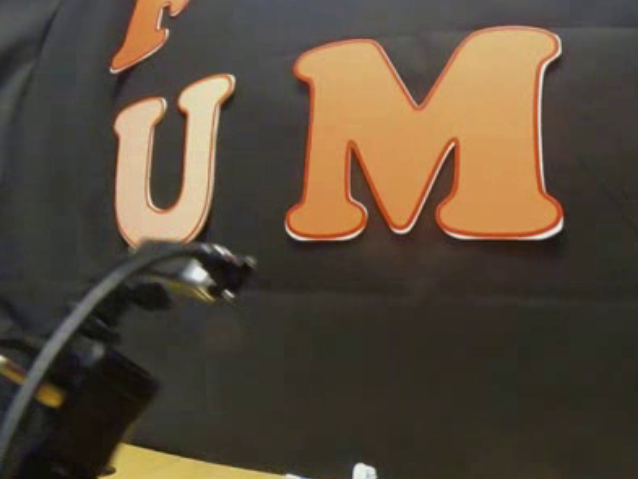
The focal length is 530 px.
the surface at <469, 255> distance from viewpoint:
58.4 cm
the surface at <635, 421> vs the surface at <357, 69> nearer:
The surface at <635, 421>
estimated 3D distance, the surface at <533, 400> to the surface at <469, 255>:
21.0 cm
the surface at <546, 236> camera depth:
53.9 cm
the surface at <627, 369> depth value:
49.0 cm
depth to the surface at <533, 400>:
54.3 cm
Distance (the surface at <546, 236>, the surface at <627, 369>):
20.0 cm
